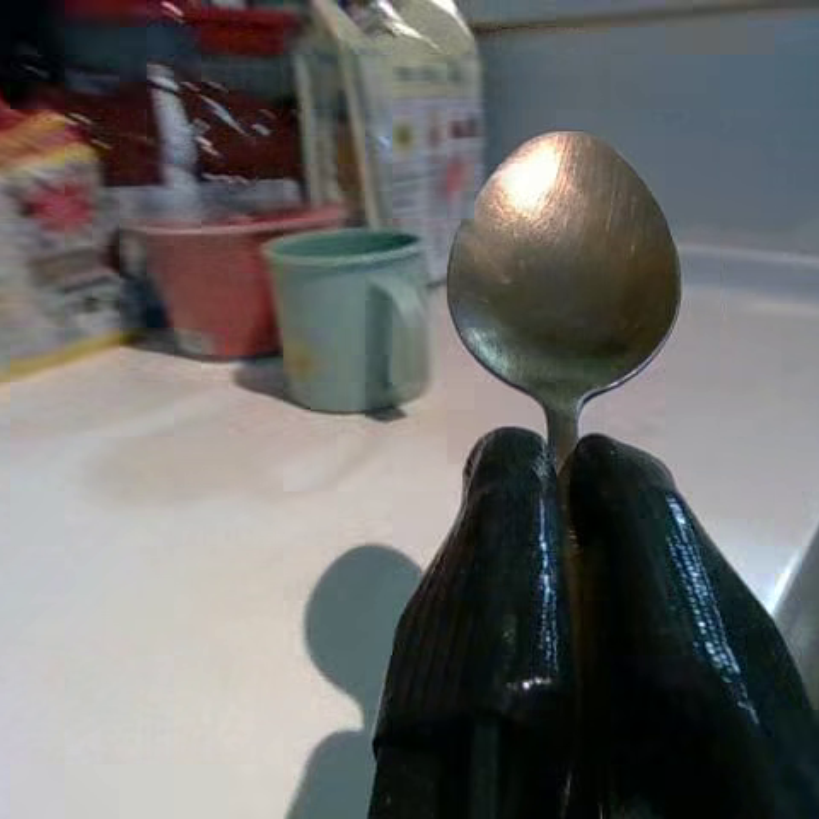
Q1. Check whether the width of the spoon is under 0.07 meters.
[a] No
[b] Yes
A1. [b] Yes

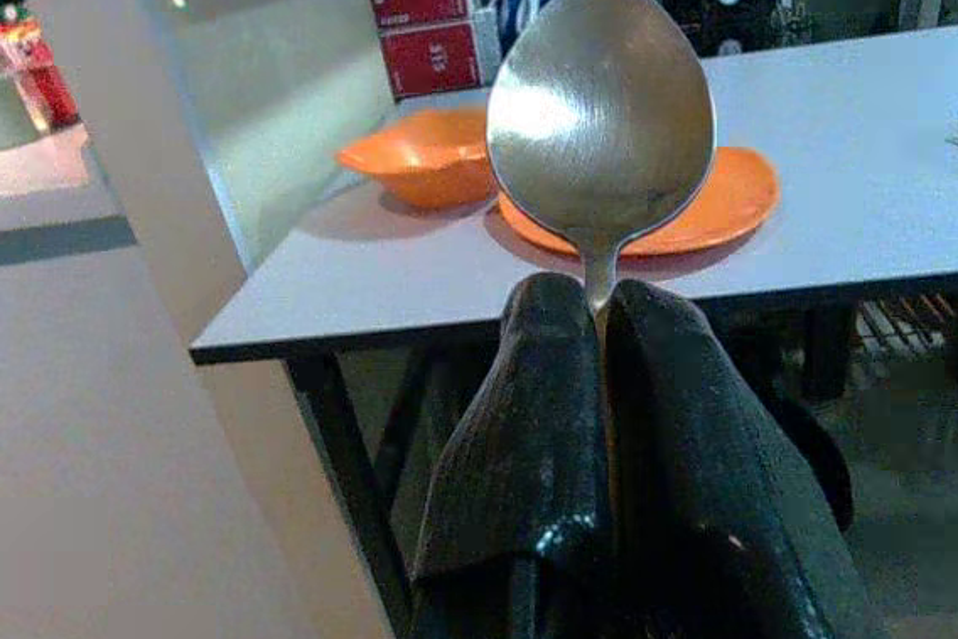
Q2. Check whether the width of the metal spoon is under 0.026 meters.
[a] No
[b] Yes
A2. [a] No

